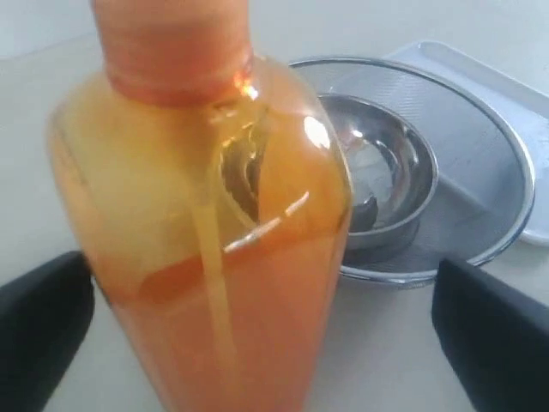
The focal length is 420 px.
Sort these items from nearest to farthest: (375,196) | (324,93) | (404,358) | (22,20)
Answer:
(404,358)
(375,196)
(324,93)
(22,20)

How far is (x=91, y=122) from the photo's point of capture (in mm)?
417

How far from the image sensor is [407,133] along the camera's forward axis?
1.101ft

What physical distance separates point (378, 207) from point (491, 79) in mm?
276

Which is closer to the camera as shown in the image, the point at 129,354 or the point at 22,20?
the point at 129,354

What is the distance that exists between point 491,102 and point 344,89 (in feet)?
0.602

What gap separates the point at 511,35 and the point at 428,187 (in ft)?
1.230

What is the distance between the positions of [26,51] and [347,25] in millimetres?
404

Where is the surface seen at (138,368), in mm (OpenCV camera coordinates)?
(-86, 117, 274)

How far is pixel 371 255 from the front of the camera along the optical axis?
27.9 cm

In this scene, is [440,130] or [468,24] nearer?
[440,130]

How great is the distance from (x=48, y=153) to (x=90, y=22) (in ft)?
0.735

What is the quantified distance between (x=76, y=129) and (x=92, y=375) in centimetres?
23.9

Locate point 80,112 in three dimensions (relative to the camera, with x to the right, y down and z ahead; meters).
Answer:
(-0.196, -0.076, 0.434)

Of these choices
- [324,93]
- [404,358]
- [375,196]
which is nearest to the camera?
[404,358]

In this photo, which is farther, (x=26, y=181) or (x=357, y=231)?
(x=26, y=181)

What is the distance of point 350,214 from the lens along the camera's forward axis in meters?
0.319

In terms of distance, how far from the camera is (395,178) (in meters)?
0.328

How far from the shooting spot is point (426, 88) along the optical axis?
1.251 ft

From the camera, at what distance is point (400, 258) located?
11.85 inches

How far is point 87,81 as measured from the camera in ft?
1.577

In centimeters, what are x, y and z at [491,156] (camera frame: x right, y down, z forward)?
(17.1, -2.4, 33.3)

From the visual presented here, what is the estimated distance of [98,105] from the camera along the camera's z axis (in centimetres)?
44.0
